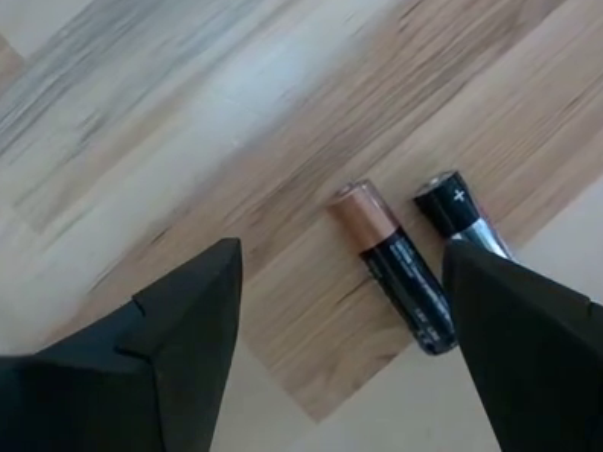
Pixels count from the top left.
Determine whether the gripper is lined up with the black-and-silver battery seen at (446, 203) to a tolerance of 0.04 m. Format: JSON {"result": true}
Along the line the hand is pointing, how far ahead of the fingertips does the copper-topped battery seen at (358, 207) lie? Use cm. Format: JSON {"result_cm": 2.5}
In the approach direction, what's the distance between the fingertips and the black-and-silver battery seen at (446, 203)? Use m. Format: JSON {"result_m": 0.024}
